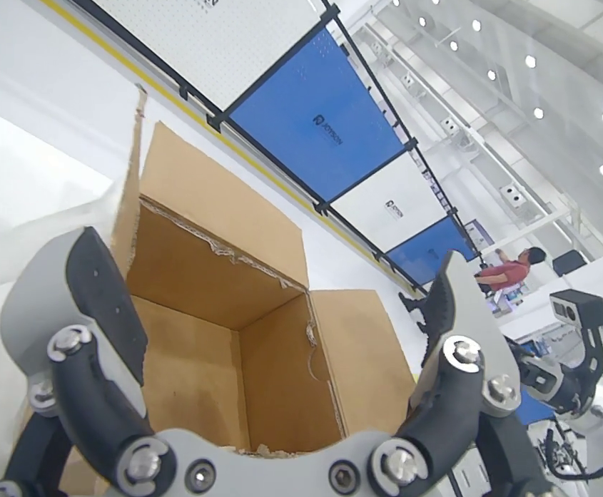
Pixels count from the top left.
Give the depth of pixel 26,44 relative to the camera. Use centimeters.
135.9
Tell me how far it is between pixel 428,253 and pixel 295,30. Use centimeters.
325.9
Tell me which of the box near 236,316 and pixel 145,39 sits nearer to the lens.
box near 236,316
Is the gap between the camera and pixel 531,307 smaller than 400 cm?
no
